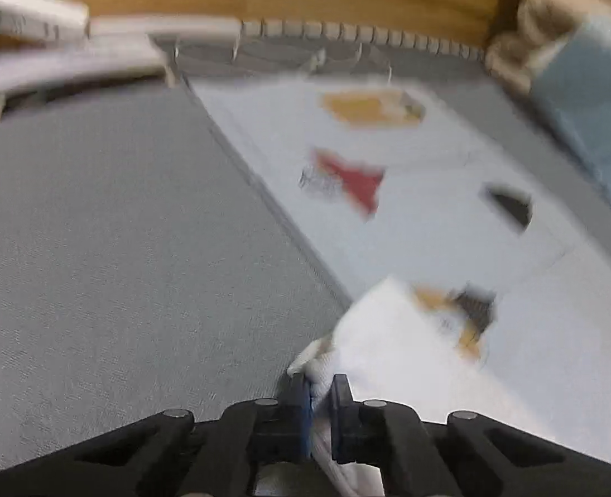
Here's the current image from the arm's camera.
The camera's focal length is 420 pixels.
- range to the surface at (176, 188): 29 centimetres
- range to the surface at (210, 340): 21 centimetres
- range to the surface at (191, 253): 25 centimetres
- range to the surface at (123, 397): 18 centimetres
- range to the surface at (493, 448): 7 centimetres
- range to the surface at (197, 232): 26 centimetres
